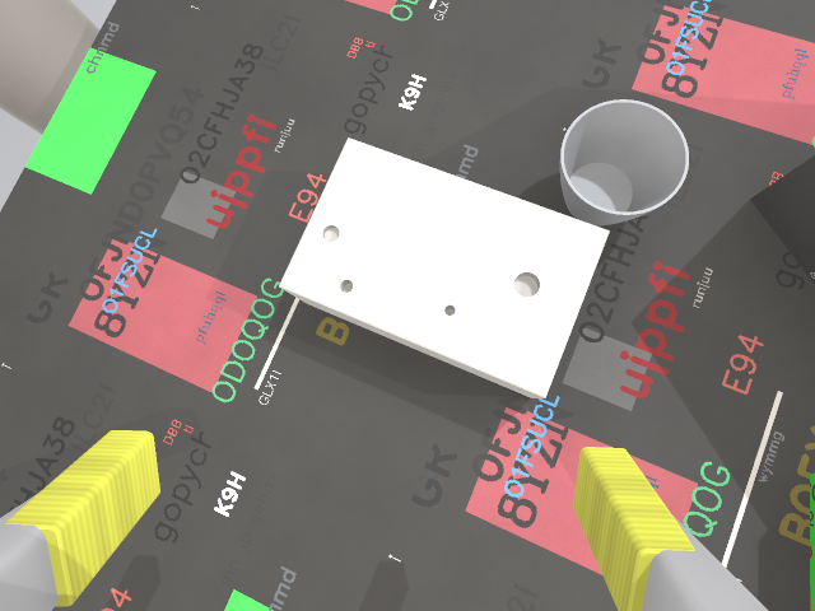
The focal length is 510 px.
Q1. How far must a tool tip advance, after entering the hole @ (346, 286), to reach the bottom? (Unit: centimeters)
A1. 0.6 cm.

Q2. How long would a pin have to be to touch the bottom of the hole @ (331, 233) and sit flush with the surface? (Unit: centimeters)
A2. 0.3 cm.

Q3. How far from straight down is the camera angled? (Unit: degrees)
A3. 12°.

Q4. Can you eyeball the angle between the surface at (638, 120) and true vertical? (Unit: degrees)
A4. 10°.

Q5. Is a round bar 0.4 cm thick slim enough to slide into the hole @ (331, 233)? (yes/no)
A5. Yes.

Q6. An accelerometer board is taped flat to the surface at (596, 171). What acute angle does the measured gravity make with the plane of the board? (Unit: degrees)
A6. 90°.

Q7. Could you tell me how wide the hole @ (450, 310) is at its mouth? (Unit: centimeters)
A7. 0.4 cm.

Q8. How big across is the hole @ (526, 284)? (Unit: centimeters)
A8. 1.0 cm.

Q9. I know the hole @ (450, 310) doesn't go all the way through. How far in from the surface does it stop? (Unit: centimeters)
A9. 0.8 cm.

